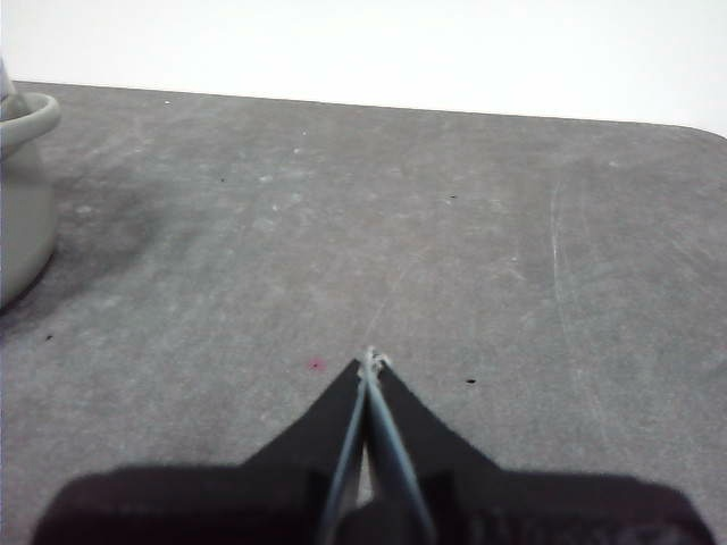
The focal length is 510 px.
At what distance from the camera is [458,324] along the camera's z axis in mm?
336

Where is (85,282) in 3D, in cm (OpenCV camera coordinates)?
(-19.6, 0.8, 35.3)

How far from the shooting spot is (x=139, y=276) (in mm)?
361

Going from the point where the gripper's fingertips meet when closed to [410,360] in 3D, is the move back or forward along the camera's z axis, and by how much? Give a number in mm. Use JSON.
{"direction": "forward", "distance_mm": 172}

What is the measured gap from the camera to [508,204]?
48.9 centimetres

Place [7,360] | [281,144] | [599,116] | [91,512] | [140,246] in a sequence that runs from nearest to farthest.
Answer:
[91,512] → [7,360] → [140,246] → [281,144] → [599,116]

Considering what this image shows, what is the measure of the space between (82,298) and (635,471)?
33.9cm

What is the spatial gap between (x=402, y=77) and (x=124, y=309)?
1.725 ft

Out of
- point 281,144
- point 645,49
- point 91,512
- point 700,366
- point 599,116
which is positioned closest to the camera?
point 91,512

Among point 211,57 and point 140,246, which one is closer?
point 140,246

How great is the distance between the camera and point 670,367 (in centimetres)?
31.2

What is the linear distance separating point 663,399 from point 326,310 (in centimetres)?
20.6

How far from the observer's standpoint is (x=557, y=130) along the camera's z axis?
2.274 ft

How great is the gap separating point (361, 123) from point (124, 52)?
14.08 inches

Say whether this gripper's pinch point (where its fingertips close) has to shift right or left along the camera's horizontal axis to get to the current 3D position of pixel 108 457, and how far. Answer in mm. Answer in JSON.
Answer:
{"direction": "left", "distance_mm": 123}

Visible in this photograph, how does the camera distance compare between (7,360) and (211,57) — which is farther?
(211,57)

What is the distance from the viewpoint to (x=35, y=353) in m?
0.293

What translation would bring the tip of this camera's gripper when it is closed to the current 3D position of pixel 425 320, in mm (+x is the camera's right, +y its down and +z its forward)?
(35, 7, 204)

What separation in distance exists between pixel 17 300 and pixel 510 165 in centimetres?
47.4

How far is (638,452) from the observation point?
259 millimetres

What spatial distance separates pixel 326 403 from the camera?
0.330ft

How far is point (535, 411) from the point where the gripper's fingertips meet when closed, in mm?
175

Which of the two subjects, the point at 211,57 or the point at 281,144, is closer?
the point at 281,144

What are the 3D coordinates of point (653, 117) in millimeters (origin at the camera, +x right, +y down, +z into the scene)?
(393, -215, 720)

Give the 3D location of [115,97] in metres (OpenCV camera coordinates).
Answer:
(-0.353, -0.239, 0.707)

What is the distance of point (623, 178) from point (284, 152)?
372mm

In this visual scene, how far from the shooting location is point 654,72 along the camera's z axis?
2.253 ft
